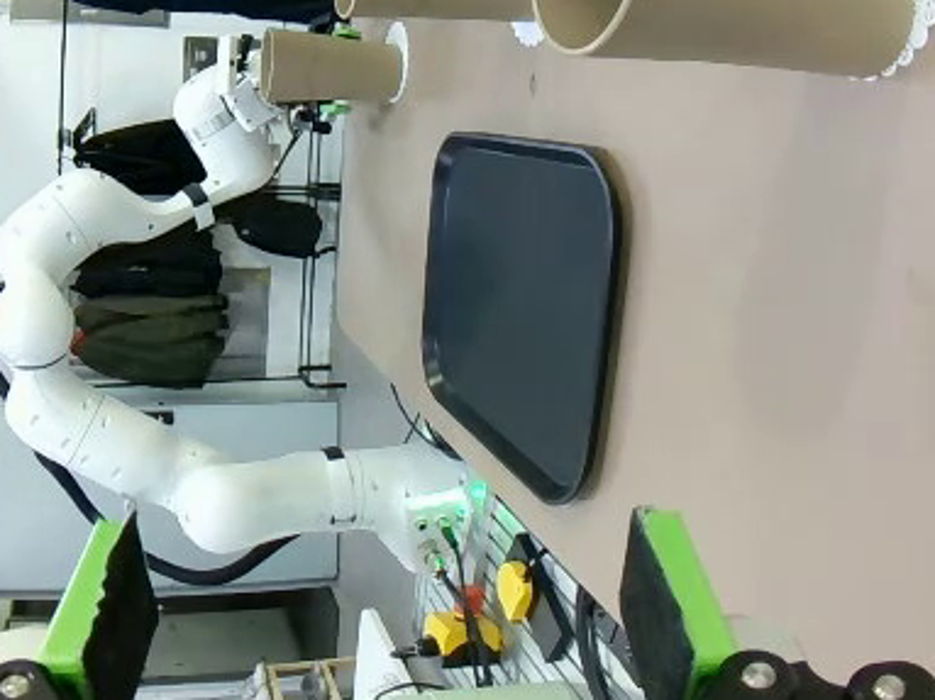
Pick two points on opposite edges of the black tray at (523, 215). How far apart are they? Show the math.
True size ≈ 26.7 cm
Edge pixels: (511, 469), (530, 143)
Apparent size = √((530 − 511)² + (469 − 143)²) = 327 px
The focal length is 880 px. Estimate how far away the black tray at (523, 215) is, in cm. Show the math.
Distance = focal length × true size / apparent size = 880 × 26.7 / 327 = 71.9 cm
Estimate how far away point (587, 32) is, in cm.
33.5
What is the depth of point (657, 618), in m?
0.116
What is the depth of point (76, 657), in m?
0.107
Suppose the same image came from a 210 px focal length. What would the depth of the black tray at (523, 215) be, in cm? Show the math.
Distance = focal length × true size / apparent size = 210 × 26.7 / 327 = 17.1 cm
